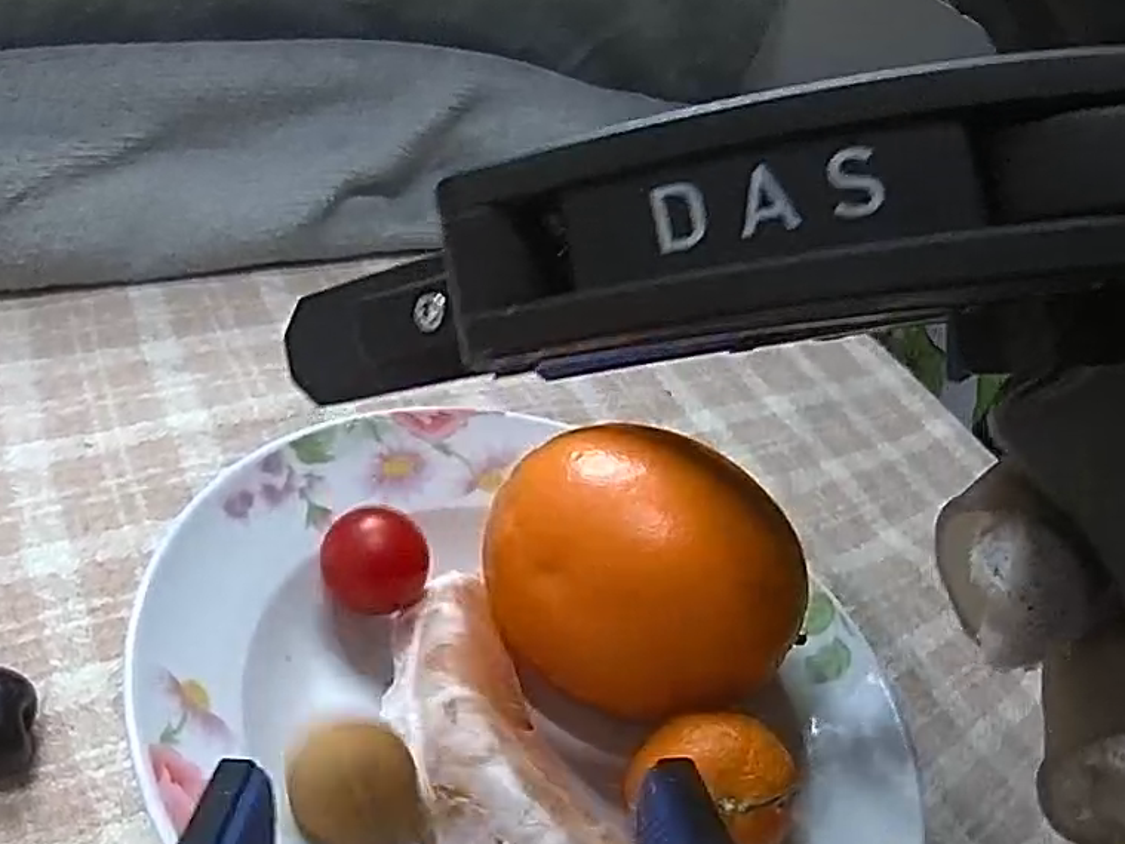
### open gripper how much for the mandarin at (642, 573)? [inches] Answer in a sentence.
The physical width of the mandarin at (642, 573) comes out to 2.9 inches.

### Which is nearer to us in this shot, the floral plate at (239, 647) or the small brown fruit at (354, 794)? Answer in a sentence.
In the depth comparison of the floral plate at (239, 647) and the small brown fruit at (354, 794), the closer one is the small brown fruit.

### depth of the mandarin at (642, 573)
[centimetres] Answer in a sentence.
Along the camera's viewing axis, the mandarin at (642, 573) is 18.2 centimetres out.

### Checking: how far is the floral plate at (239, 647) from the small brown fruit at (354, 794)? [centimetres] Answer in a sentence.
The floral plate at (239, 647) and the small brown fruit at (354, 794) sit about 4.5 centimetres from each other.

